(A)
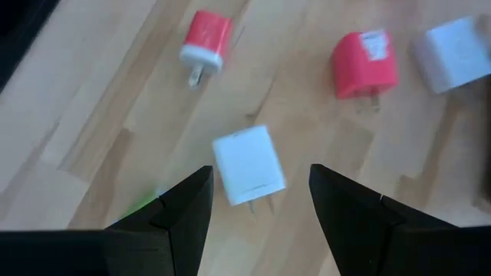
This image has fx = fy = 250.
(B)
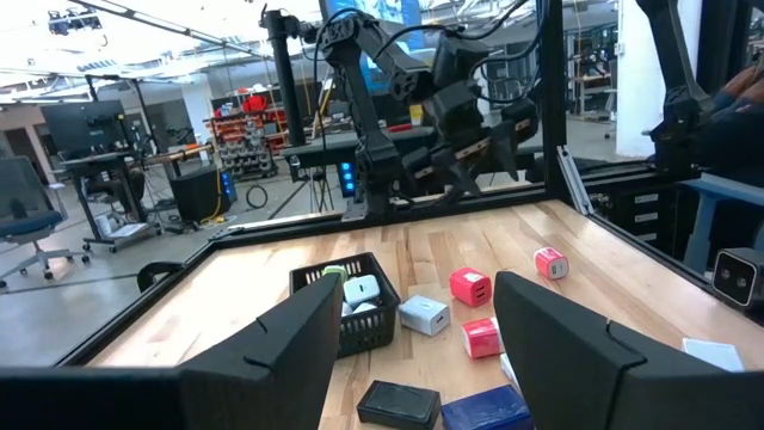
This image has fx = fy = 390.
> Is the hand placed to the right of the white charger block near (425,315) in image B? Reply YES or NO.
NO
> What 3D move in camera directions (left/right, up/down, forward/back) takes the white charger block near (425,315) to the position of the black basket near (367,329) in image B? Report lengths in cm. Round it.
left by 6; down by 1; back by 2
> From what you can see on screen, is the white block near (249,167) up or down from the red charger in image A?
down
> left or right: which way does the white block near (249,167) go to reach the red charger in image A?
right
